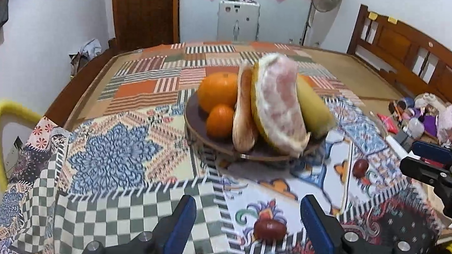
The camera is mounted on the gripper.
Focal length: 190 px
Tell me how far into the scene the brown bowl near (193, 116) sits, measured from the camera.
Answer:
Its depth is about 23 centimeters.
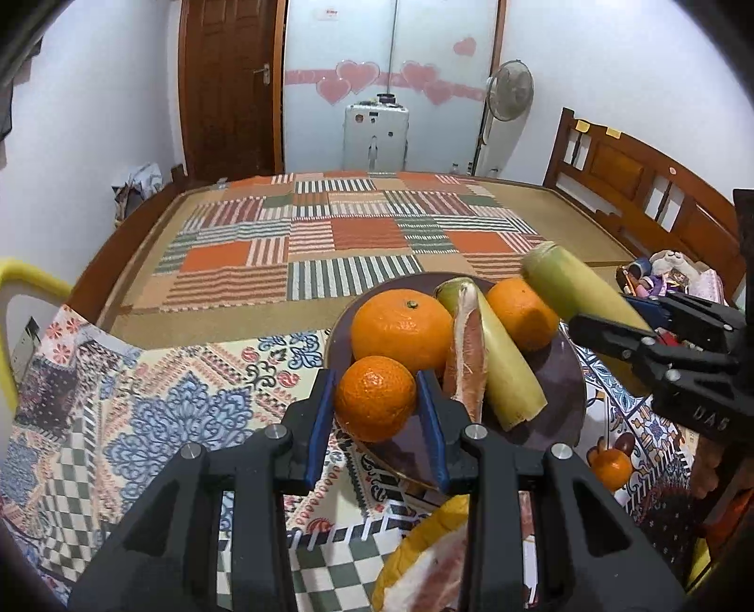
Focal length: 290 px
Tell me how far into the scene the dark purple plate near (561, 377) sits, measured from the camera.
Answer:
Its depth is about 19 centimeters.
